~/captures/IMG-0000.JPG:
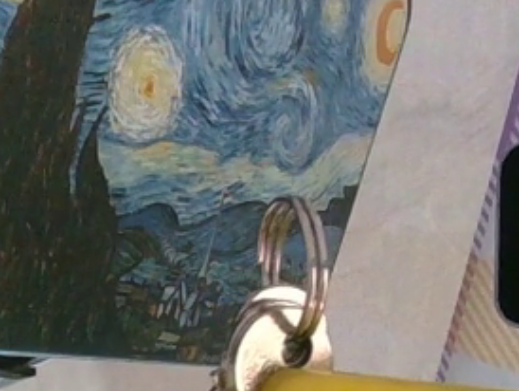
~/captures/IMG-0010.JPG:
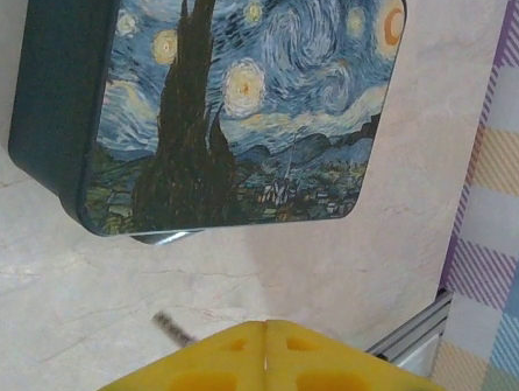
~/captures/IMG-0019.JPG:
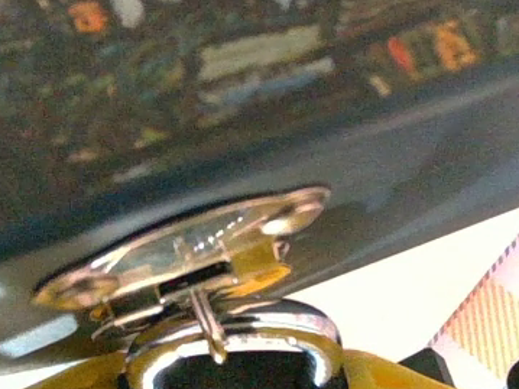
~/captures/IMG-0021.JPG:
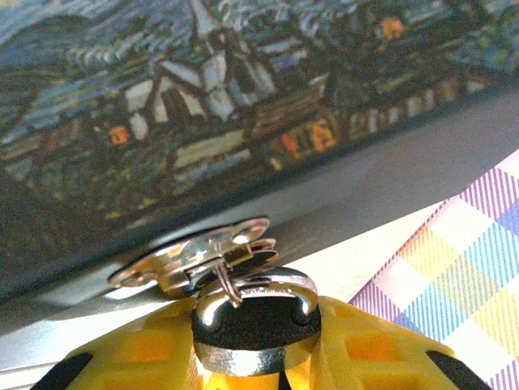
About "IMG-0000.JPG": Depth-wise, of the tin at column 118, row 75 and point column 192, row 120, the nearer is the tin at column 118, row 75.
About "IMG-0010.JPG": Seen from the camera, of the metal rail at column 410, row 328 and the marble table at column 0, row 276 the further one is the metal rail.
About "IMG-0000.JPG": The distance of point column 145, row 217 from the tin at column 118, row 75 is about 0.032 meters.
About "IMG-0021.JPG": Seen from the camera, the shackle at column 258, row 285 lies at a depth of 0.072 meters.
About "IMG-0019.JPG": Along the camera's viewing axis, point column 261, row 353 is 0.078 meters out.
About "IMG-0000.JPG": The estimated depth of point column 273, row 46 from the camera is 0.192 meters.
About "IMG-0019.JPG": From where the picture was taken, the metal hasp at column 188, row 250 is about 0.062 meters away.
